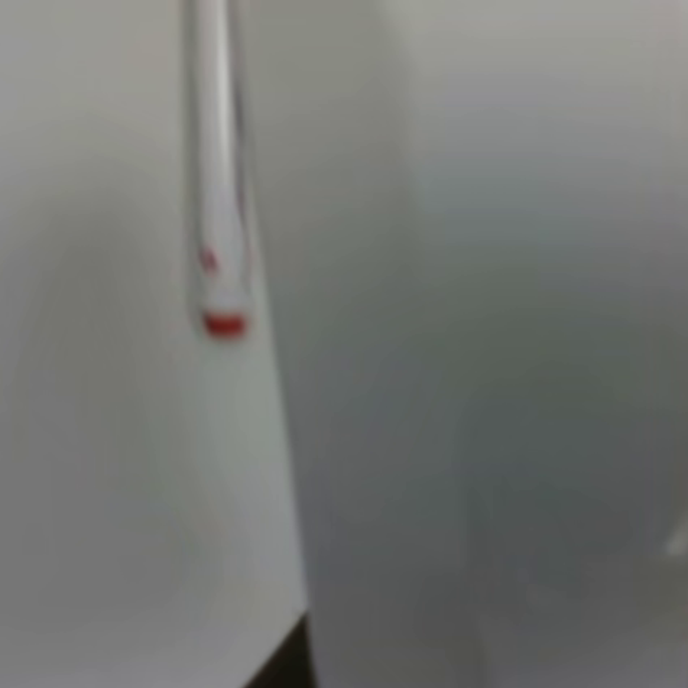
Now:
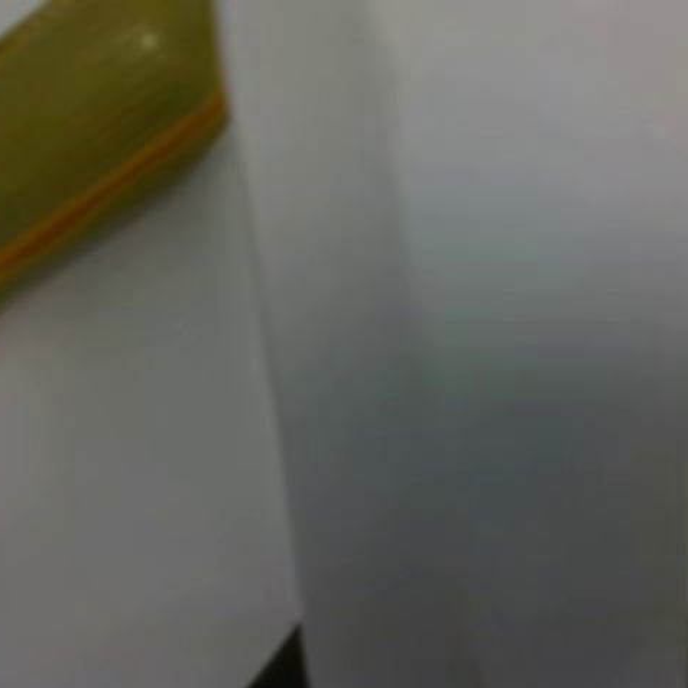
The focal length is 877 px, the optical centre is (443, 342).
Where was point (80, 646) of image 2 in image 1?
out of view
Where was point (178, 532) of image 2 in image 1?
out of view
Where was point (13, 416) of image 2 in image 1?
out of view
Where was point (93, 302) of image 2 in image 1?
out of view
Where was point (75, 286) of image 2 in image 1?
out of view
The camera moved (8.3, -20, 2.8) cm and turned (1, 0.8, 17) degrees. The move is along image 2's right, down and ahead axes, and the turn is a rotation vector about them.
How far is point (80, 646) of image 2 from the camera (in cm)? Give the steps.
Match in image 1: out of view, so can't triangulate
Estimated depth ≈ 25.5 cm
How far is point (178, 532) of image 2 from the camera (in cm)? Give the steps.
Match in image 1: out of view, so can't triangulate
Estimated depth ≈ 25.4 cm
